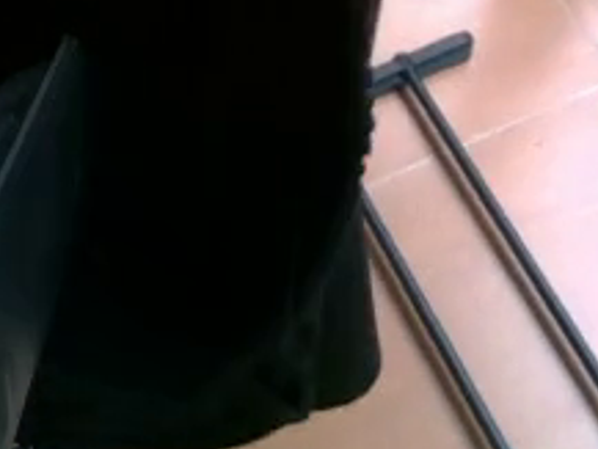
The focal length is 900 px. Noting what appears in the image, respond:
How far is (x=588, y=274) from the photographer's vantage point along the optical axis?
3.970 feet

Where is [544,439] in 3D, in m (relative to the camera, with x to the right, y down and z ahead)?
(0.312, 0.268, 1.141)

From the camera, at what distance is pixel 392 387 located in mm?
1179

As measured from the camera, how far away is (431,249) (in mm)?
1246

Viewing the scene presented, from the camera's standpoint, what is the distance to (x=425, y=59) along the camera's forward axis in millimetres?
1322

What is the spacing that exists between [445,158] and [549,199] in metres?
0.161

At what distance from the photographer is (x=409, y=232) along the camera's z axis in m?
1.257

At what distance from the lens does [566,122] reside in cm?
129.4

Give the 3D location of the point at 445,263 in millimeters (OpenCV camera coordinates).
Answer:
(205, 50, 1238)

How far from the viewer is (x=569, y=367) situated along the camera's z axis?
3.847 feet

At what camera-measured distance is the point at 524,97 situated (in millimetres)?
1316

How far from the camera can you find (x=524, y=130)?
4.255 ft

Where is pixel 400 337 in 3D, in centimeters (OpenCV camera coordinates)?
(13.9, 14.6, 120.1)
